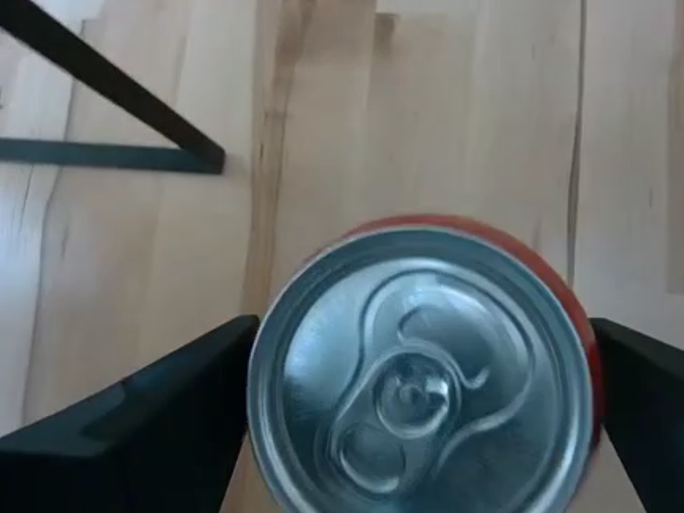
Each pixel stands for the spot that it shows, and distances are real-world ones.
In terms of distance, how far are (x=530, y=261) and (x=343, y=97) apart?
15.9cm

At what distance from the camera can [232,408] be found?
90 millimetres

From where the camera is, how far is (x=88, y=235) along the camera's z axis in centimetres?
23.5

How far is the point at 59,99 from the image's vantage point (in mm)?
248

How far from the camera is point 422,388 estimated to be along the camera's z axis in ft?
0.258

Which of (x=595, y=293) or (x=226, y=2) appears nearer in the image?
(x=595, y=293)

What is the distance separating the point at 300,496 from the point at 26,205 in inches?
8.76

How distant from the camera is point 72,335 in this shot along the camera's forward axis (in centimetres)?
22.9

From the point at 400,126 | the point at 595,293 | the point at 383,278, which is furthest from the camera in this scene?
the point at 400,126

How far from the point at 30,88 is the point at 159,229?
0.100 m

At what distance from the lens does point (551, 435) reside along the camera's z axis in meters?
0.075

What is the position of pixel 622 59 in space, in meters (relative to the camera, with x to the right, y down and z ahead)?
(0.112, -0.078, 0.195)

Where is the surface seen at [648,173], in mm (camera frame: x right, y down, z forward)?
(117, -31, 187)

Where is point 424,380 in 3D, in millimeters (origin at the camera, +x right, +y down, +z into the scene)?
(13, 19, 79)

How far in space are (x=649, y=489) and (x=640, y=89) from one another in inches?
6.51

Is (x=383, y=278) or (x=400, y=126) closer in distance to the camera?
(x=383, y=278)

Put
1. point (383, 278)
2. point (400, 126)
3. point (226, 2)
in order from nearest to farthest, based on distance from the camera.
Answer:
point (383, 278), point (400, 126), point (226, 2)

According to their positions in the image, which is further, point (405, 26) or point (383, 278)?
point (405, 26)

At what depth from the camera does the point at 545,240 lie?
0.631 ft

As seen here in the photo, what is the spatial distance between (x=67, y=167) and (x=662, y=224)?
0.254m

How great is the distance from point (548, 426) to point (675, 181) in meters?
0.154

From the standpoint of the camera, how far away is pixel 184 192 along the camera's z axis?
228mm

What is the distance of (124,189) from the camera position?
0.769 ft
